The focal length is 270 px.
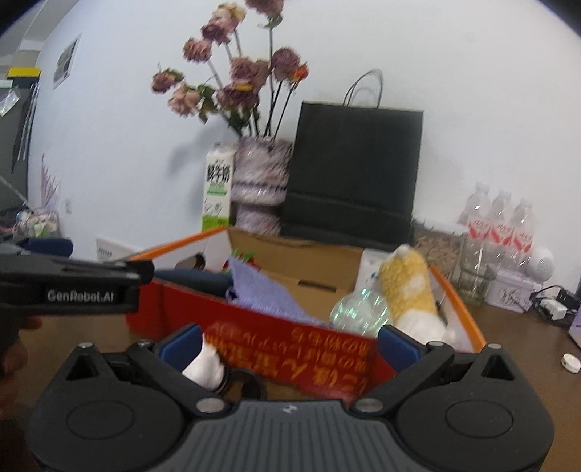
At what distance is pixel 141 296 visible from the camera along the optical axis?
0.222m

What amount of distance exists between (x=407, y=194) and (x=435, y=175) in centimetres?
15.0

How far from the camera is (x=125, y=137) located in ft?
2.770

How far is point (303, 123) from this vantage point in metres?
0.505

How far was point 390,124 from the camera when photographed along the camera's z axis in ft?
1.431

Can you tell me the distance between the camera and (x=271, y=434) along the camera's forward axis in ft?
0.153

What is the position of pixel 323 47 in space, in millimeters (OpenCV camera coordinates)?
(82, -542, 520)

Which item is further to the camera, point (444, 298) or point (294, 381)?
point (444, 298)

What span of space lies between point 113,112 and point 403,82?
1.108 meters

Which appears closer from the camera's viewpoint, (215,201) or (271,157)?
(271,157)

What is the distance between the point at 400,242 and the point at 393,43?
49.3cm

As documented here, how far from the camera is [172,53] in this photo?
67.6 cm

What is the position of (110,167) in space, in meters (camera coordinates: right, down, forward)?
(-0.772, -0.402, 0.915)

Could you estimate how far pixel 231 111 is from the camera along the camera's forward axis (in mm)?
537

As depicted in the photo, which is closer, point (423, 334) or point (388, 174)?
point (423, 334)

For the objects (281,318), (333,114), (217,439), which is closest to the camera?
(217,439)

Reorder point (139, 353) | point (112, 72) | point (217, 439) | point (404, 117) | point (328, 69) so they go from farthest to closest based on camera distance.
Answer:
point (112, 72)
point (328, 69)
point (404, 117)
point (139, 353)
point (217, 439)

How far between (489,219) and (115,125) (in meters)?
1.320

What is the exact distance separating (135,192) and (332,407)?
3.488 ft

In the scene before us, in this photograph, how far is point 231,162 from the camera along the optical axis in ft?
1.971

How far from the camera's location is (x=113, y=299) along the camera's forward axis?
0.109m

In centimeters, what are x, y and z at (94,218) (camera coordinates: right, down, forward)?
(-94.8, -21.2, 103.8)

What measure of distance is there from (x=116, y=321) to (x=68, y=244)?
0.107 m
